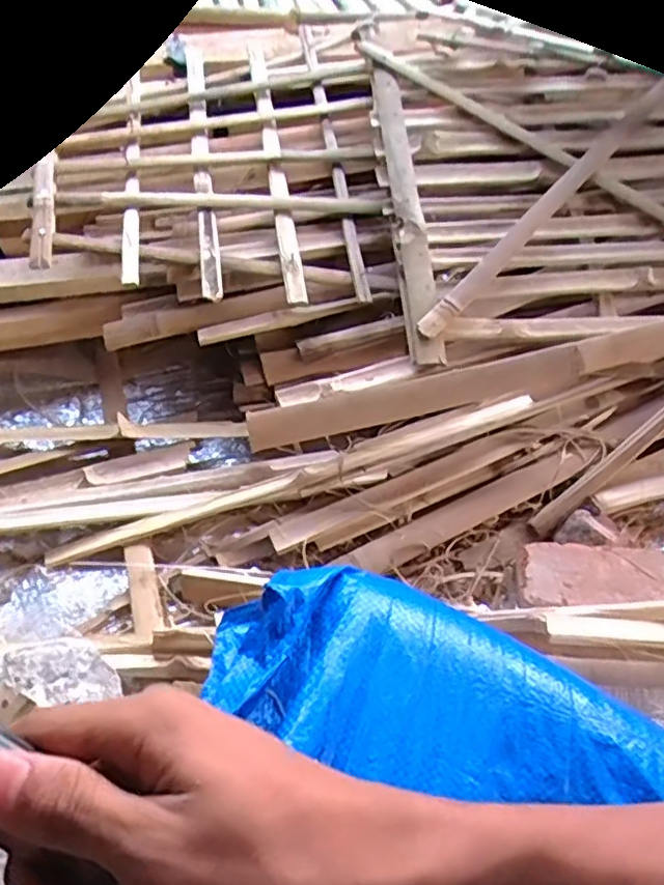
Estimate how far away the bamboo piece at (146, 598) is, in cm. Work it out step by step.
Edge pixels: (137, 544), (150, 642)
Actual span ~ 9.7 cm
Span in the image = sqrt((150 - 137)**2 + (642 - 544)**2) = 99 px
Focal length ~ 650 px
Distance from the camera = focal length * actual span / span in the image = 650 * 9.7 / 99 = 63.7 cm
